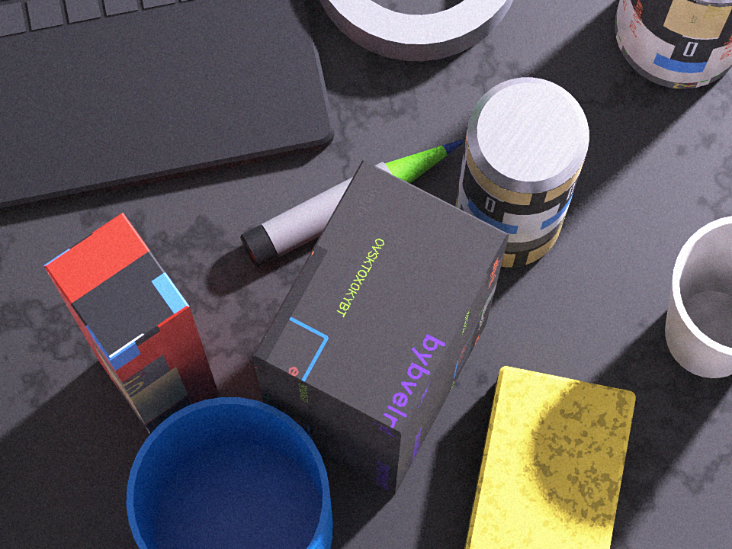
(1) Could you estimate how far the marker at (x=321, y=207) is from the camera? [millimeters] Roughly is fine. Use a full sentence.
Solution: From where the picture was taken, the marker at (x=321, y=207) is about 1013 millimeters away.
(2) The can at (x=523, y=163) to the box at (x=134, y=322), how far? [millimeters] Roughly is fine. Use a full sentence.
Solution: The can at (x=523, y=163) and the box at (x=134, y=322) sit about 186 millimeters from each other.
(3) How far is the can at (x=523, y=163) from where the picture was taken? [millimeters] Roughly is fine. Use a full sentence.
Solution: The z-distance from the camera to the can at (x=523, y=163) is 897 millimeters.
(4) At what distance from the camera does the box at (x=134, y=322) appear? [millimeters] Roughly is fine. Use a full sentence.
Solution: The box at (x=134, y=322) appears at a camera distance of 831 millimeters.
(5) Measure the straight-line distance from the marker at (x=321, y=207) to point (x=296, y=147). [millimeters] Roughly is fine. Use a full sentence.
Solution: A straight line from the marker at (x=321, y=207) to point (x=296, y=147) would be 36 millimeters long.
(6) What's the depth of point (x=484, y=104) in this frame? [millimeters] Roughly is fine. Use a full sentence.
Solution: The depth of point (x=484, y=104) is 904 millimeters.
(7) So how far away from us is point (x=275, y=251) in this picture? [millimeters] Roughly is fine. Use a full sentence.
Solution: The distance from the camera to point (x=275, y=251) is 1012 millimeters.
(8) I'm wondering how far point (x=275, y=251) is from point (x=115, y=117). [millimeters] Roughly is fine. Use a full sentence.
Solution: A straight line from point (x=115, y=117) to point (x=275, y=251) would be 106 millimeters long.
